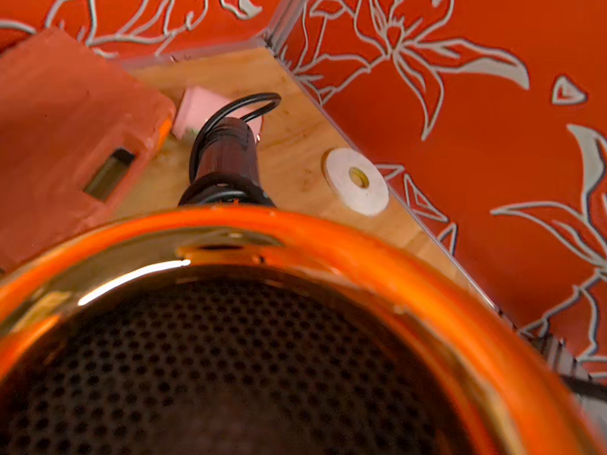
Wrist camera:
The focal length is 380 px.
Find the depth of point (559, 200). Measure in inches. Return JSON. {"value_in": 27}
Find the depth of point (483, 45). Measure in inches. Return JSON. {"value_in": 26}
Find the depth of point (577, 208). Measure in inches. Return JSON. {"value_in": 27}
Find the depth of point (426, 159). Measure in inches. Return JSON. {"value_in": 30}
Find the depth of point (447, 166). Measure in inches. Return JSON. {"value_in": 30}
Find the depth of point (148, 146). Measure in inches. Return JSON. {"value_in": 16}
